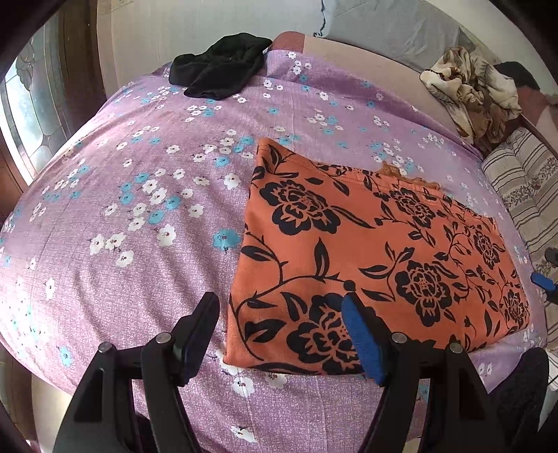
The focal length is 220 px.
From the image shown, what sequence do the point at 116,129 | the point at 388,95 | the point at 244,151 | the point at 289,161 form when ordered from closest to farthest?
the point at 289,161 → the point at 244,151 → the point at 116,129 → the point at 388,95

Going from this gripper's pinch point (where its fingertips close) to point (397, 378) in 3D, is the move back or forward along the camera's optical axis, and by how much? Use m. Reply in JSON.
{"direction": "back", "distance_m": 0.080}

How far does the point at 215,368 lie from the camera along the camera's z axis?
13.6 cm

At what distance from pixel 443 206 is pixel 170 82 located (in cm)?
73.1

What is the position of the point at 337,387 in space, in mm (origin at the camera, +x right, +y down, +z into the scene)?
(47, 118, 136)

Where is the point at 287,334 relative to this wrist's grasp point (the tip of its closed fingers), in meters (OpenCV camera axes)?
(0.007, 0.031, 0.009)

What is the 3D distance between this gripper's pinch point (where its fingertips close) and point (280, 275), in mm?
33

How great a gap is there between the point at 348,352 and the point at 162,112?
54.4 centimetres

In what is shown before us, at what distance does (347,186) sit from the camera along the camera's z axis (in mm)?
252

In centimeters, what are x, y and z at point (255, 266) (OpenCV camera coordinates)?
(-1.8, 2.1, 16.6)

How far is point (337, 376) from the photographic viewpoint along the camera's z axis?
0.461 feet

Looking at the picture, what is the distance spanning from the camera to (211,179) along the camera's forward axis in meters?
0.256

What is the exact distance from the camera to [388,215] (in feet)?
0.747

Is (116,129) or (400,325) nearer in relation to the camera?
(400,325)

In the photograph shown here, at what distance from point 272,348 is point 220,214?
0.482 feet

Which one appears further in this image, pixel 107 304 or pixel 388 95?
pixel 388 95

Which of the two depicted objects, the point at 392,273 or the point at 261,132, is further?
the point at 261,132

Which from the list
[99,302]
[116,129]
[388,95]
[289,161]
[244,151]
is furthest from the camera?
[388,95]

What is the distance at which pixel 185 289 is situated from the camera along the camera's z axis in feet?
0.543

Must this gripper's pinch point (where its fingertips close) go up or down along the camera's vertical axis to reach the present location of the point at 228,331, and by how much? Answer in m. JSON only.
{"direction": "down", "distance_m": 0.028}

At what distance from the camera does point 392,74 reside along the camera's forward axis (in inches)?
17.27

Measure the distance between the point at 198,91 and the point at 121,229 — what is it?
1.393 feet

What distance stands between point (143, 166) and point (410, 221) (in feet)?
1.225

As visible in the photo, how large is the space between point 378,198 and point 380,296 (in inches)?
5.40

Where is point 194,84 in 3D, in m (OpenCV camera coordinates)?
(-0.213, -0.394, 0.406)

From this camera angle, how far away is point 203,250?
192 mm

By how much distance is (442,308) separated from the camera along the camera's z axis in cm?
15.6
